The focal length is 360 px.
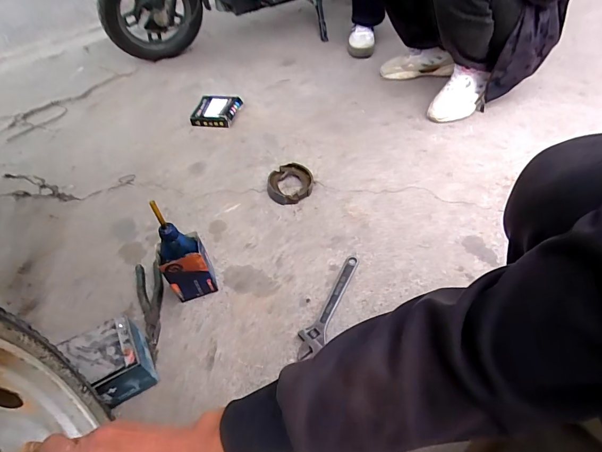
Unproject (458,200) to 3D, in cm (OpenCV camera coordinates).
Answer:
(36.9, -6.0, 85.0)

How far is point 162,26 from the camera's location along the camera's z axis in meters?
1.33

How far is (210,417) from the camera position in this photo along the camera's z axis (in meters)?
0.32

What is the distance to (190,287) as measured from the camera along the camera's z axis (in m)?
0.70

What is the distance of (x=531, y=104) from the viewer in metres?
1.04

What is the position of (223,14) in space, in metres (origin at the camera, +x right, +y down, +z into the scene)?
(-0.300, -0.817, 1.404)

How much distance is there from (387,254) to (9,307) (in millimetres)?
767

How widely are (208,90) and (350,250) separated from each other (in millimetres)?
933

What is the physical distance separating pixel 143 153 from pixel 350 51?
80.3 cm

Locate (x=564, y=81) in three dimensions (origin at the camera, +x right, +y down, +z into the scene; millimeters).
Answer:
(816, -448, 1123)

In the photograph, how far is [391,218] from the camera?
821 mm

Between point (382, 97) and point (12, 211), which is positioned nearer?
point (12, 211)

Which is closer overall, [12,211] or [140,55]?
[12,211]

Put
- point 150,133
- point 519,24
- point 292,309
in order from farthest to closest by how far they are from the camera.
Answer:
1. point 150,133
2. point 519,24
3. point 292,309

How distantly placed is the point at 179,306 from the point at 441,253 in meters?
0.54

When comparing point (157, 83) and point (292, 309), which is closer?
point (292, 309)

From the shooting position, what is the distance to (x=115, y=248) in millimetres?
837

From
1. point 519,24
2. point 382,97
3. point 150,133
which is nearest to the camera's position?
point 519,24

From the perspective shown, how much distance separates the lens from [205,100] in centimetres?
114.1

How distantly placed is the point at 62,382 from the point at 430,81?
1211 mm

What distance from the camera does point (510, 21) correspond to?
871 millimetres

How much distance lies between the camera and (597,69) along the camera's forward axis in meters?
1.32

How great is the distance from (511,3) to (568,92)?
408 millimetres
